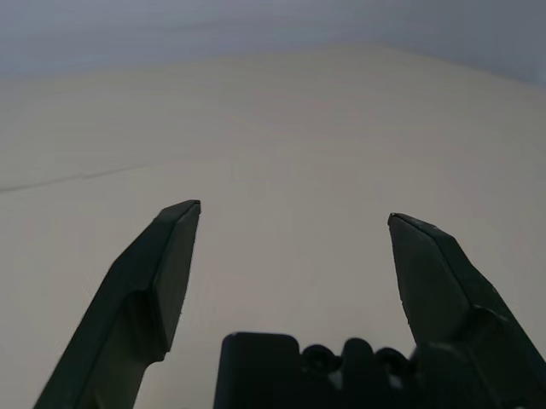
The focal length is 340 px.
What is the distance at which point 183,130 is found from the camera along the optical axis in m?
0.490

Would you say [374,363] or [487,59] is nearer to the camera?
[374,363]

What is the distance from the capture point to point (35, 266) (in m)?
0.271

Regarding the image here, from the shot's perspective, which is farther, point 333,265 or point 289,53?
point 289,53

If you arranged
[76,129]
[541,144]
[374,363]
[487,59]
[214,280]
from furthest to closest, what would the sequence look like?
[487,59]
[76,129]
[541,144]
[214,280]
[374,363]

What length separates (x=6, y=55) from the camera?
64.7 cm

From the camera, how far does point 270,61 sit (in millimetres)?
756

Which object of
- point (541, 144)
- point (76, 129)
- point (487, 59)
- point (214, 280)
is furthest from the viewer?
point (487, 59)

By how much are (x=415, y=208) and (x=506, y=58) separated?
64.3 centimetres

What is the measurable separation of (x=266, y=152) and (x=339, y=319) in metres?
0.255

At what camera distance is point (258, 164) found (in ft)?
1.299

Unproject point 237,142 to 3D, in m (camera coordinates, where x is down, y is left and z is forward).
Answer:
(-0.086, 0.047, 0.450)

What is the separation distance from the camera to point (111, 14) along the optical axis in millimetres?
642

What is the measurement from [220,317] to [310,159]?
9.24 inches

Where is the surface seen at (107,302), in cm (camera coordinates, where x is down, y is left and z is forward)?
(2.1, 3.7, 7.4)

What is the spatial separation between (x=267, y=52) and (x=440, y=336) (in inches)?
31.66

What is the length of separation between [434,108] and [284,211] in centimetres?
34.9

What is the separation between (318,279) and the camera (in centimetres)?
24.5

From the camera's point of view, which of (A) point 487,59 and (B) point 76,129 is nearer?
(B) point 76,129

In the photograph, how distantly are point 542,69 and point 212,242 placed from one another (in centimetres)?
79.2

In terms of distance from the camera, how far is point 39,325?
22.2 centimetres

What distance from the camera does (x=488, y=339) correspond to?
0.073 m

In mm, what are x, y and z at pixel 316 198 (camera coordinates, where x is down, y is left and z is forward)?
(-8, -44, 331)
